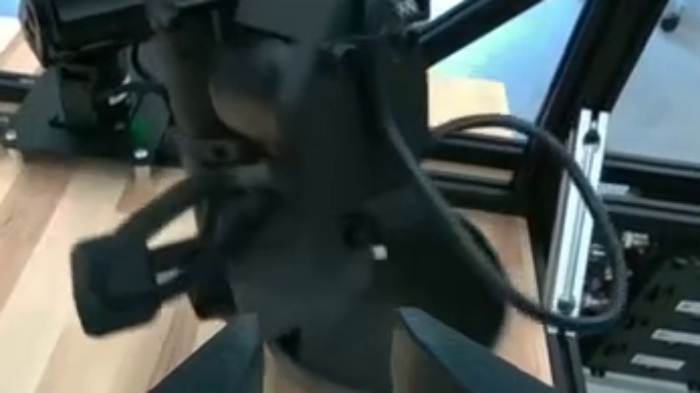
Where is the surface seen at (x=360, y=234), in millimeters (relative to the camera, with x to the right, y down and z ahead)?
(3, 15, 264)

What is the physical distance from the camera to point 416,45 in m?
0.228

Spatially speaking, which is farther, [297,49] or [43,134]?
[43,134]

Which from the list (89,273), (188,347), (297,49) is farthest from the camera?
(188,347)

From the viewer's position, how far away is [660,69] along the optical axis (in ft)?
7.427

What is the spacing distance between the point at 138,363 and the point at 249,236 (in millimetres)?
180

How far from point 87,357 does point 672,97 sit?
2131 mm

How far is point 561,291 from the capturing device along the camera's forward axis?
1.519ft

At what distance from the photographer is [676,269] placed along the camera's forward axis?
21.77 inches

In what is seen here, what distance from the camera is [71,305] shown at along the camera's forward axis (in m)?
0.418

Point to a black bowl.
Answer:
[390, 331]

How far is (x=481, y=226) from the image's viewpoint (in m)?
0.524

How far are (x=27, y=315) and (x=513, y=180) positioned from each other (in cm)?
37.5

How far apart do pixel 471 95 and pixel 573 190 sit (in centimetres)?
20.9

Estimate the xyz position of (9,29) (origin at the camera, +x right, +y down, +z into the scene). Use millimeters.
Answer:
(-352, -174, 640)

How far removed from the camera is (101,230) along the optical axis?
0.469 m

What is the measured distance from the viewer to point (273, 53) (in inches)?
8.18

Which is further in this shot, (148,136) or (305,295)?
(148,136)
